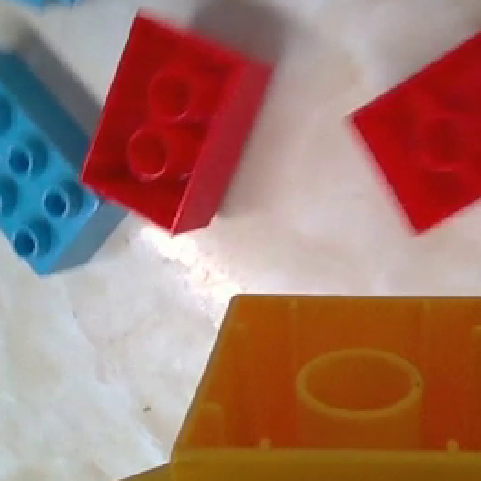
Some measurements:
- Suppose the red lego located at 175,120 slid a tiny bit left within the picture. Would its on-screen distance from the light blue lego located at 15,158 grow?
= no
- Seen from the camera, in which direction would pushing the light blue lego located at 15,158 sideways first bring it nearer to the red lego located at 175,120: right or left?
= right
